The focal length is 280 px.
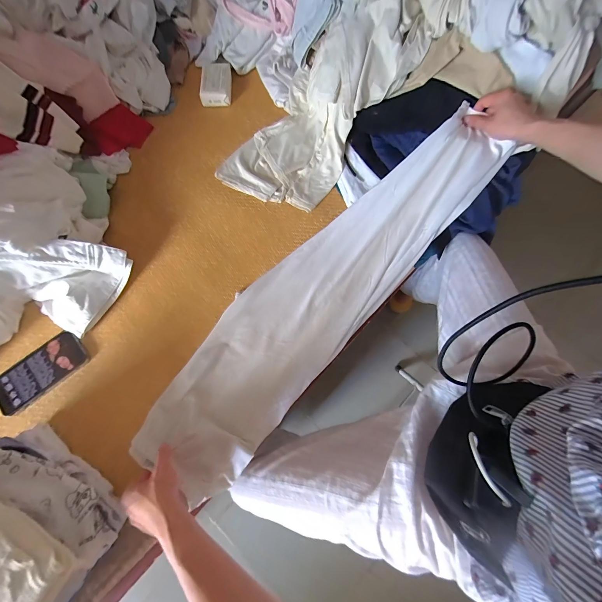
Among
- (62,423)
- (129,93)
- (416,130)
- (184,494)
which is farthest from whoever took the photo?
(129,93)

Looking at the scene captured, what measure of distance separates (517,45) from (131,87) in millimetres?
720

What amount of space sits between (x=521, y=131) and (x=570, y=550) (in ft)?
1.741

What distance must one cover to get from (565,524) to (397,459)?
237 millimetres

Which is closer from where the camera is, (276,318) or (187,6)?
(276,318)

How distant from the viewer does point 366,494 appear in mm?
406

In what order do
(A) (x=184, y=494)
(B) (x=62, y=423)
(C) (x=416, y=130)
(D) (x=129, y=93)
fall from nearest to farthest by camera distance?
1. (A) (x=184, y=494)
2. (B) (x=62, y=423)
3. (C) (x=416, y=130)
4. (D) (x=129, y=93)

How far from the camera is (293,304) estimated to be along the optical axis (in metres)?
0.511

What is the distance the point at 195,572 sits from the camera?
0.270 metres

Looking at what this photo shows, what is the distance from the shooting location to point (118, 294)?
0.518 meters

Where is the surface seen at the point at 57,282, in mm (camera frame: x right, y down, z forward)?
(-421, -33, 485)

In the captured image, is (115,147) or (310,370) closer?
(310,370)

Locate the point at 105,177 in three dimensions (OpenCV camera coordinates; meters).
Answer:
(-0.389, -0.246, 0.557)

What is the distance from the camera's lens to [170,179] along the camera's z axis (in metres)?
0.599

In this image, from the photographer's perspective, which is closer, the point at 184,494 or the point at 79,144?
the point at 184,494

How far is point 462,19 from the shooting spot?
45.5cm

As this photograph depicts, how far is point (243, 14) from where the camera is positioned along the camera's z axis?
62.2 centimetres

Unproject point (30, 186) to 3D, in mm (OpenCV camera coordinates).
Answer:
(-449, -190, 465)

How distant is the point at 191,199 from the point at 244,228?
12.8cm

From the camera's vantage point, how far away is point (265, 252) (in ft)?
1.821

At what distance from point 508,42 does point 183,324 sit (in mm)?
705

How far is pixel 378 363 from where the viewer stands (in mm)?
954

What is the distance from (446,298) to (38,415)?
0.757 meters
